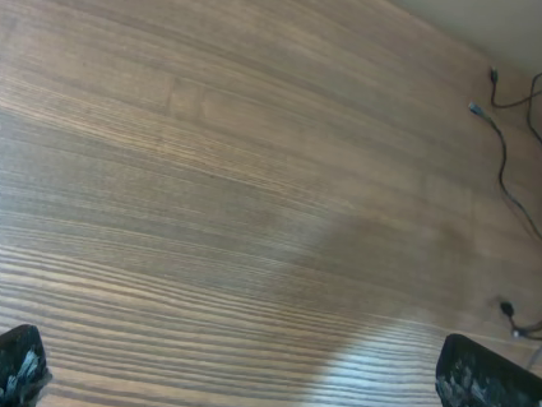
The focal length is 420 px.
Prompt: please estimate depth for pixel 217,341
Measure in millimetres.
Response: 406

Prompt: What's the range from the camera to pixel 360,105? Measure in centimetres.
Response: 58.6

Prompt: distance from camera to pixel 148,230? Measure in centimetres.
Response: 40.1

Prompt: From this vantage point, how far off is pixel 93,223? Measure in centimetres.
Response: 37.8

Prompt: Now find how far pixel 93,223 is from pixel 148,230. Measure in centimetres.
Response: 5.2

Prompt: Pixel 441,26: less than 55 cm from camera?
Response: No.

